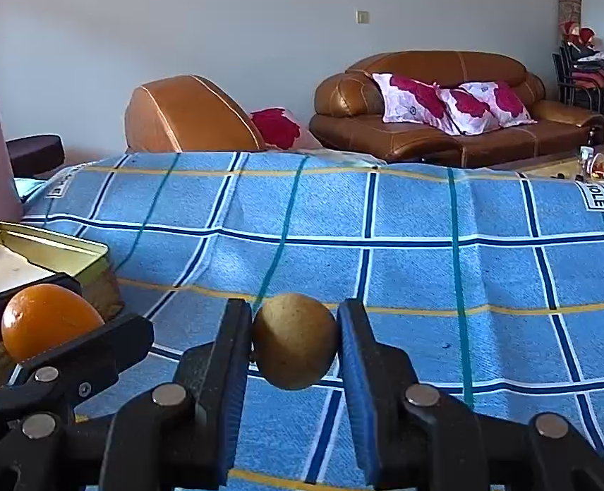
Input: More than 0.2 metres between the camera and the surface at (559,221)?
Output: Yep.
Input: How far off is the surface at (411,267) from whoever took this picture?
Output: Approximately 0.356 metres.
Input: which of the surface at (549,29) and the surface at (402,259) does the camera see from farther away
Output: The surface at (549,29).
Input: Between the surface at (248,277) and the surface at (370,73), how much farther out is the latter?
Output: Approximately 2.219 metres.
